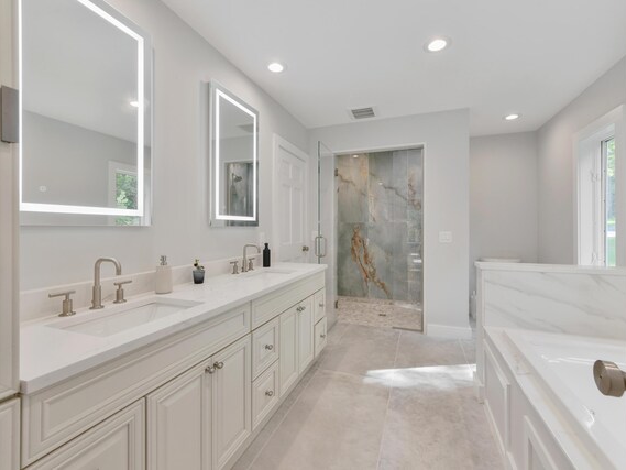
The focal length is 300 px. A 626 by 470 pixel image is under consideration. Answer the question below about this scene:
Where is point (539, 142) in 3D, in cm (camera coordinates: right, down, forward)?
(294, -120, 385)

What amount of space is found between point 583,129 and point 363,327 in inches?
117

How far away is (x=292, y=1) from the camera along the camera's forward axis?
1.72 meters

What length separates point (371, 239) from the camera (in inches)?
187

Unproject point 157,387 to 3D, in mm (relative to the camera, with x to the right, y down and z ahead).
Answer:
(-521, 513, 1002)

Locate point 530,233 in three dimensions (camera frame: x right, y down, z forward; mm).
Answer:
(2926, -16, 3984)

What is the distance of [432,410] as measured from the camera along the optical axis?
194 centimetres

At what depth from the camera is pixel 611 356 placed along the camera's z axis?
1.57 metres

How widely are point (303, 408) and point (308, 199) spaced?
2.34 meters

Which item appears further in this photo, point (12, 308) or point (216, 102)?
point (216, 102)

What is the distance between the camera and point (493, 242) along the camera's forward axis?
4.15 meters

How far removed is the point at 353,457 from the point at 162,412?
1.05m

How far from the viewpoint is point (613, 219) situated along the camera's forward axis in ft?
9.01

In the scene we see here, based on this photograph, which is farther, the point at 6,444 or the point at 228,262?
the point at 228,262

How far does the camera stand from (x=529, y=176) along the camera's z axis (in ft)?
13.0

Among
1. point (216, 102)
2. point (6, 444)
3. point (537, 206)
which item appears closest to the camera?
point (6, 444)

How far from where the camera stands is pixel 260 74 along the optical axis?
8.19 ft

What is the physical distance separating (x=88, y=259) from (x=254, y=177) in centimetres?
142

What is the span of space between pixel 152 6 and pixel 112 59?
1.54ft

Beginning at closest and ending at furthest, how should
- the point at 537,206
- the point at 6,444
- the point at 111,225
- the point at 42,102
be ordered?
1. the point at 6,444
2. the point at 42,102
3. the point at 111,225
4. the point at 537,206

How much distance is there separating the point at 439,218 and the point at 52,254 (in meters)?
3.26

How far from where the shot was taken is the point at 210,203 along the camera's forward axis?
2.04m
